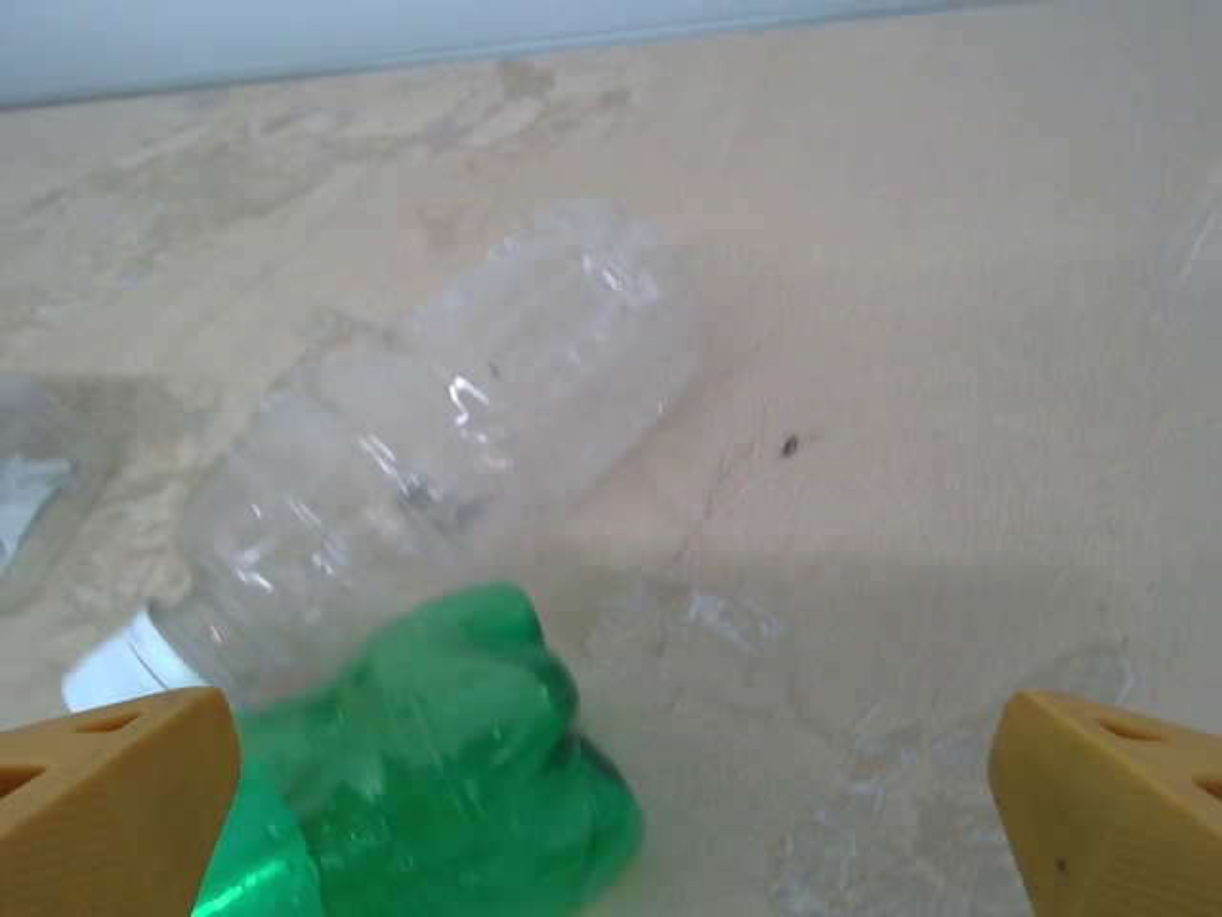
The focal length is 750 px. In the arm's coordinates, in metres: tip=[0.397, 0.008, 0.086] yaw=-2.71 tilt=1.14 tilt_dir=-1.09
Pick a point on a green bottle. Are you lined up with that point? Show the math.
Green bottle: at (430, 788)
Where the gripper would land if lowered straight down: (643, 812)
Error right in the picture ≈ -0.032 m
Error up in the picture ≈ 0.000 m
Picture right, in the arm's axes = (cos(yaw), sin(yaw)) = (cos(-2.71), sin(-2.71)) = (-0.908, -0.418)
Picture up, in the arm's axes = (-sin(yaw), cos(yaw)) = (0.418, -0.908)
Move = error right × picture right + error up × picture up = -0.032 × (-0.908, -0.418) + 0.000 × (0.418, -0.908) = (0.029, 0.013) m
Goal = tip + move = (0.397, 0.008) + (0.029, 0.013) = (0.426, 0.021) m
Distance to move = √(0.029² + 0.013²) = 0.032 m
Lined up (within 0.02 m)? 0.032 ≥ 0.02, so no
